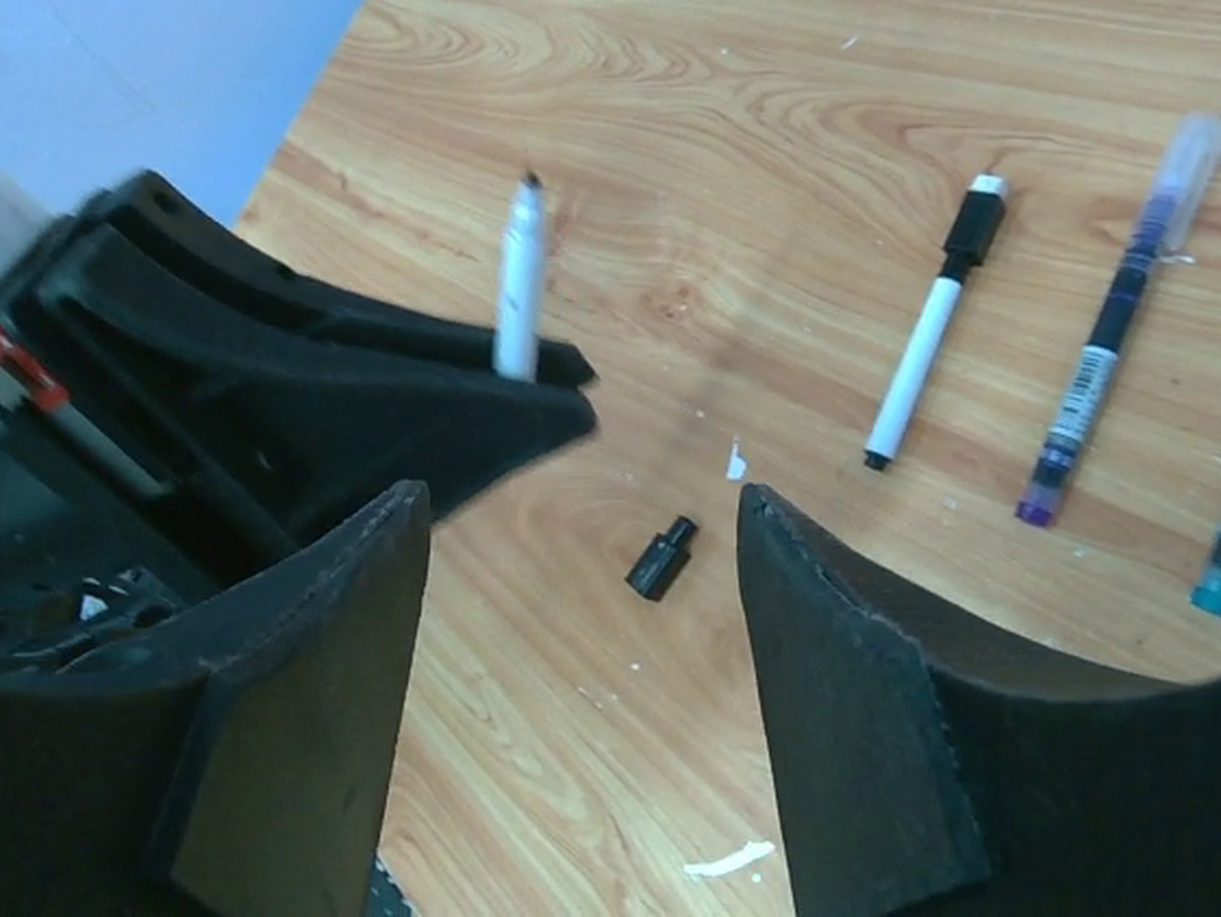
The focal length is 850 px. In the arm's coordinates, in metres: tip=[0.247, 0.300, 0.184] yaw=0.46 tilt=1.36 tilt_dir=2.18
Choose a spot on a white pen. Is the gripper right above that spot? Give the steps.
White pen: pixel (983, 205)
Going straight down, the gripper lands at: (864, 637)
Gap right in the image ≈ 0.066 m
Gap up in the image ≈ 0.137 m
Image right, in the arm's axes = (cos(yaw), sin(yaw)) = (cos(0.46), sin(0.46)) = (0.896, 0.444)
Image up, in the arm's axes = (-sin(yaw), cos(yaw)) = (-0.444, 0.896)
Move = gap right × image right + gap up × image up = 0.066 × (0.896, 0.444) + 0.137 × (-0.444, 0.896) = (-0.002, 0.152) m
Target = tip + move = (0.247, 0.300) + (-0.002, 0.152) = (0.245, 0.452) m
Distance to move = √((-0.002)² + 0.152²) = 0.152 m
Lined up (within 0.02 m)? 0.152 ≥ 0.02, so no
